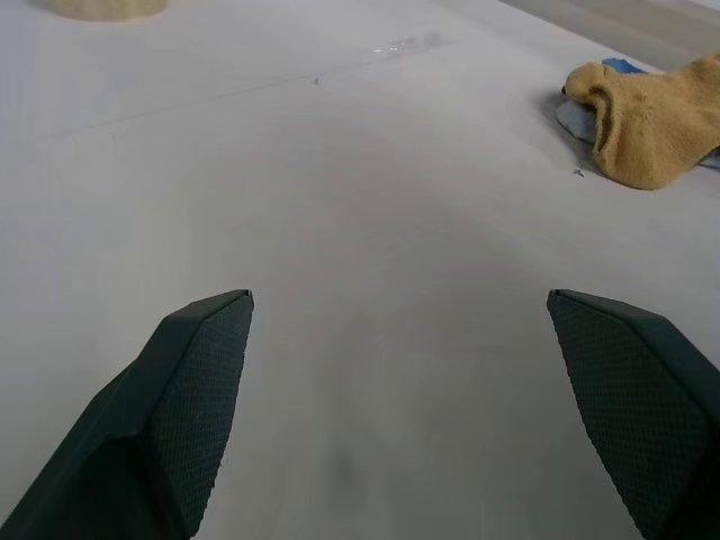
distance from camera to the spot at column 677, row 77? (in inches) I'd estimate 13.3in.
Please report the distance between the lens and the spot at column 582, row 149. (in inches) The camera is 12.5in from the spot at column 582, row 149.
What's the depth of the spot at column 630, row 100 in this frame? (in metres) 0.314m.
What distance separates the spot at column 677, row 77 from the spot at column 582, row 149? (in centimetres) About 10.7cm apart.
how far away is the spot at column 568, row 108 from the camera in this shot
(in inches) Roughly 13.4in from the viewpoint.
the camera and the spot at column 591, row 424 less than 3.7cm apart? no
